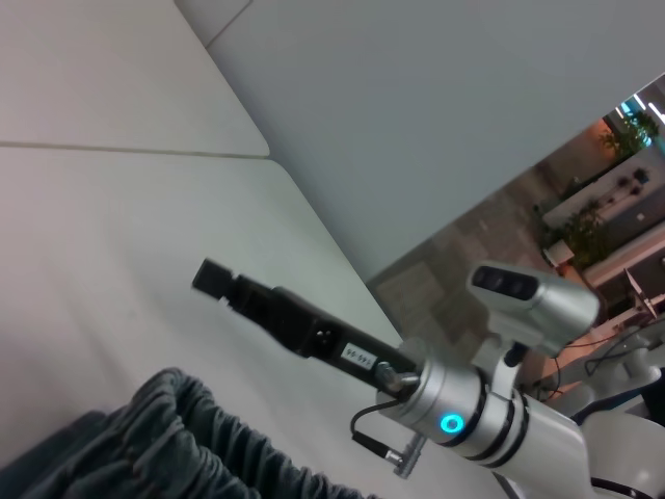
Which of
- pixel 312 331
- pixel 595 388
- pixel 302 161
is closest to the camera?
pixel 312 331

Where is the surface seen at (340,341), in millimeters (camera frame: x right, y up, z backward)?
(9, -52, -371)

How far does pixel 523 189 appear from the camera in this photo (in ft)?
20.35

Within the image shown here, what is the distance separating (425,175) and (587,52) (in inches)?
8.22

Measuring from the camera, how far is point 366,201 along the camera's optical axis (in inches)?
30.55

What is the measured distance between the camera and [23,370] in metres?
0.34

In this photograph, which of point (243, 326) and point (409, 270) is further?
point (409, 270)

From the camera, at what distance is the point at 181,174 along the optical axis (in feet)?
1.95

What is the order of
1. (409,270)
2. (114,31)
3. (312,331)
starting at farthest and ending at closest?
(409,270) > (114,31) > (312,331)

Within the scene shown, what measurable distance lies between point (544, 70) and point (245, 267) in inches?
14.94

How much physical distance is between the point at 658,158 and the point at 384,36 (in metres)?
6.01

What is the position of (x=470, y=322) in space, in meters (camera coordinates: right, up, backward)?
(0.682, -0.329, -2.983)

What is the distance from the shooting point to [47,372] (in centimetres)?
35.4

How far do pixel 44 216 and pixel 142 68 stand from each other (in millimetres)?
291

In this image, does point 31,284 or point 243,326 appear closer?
point 31,284

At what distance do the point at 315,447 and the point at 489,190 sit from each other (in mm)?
368

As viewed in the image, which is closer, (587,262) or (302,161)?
(302,161)

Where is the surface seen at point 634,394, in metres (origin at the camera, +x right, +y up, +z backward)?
(0.950, -0.436, -1.967)

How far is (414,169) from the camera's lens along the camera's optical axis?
74.6 centimetres

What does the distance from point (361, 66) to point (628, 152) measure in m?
6.18

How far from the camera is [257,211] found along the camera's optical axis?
669mm

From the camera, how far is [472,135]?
2.343 feet

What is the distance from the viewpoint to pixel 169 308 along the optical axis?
46.6 centimetres
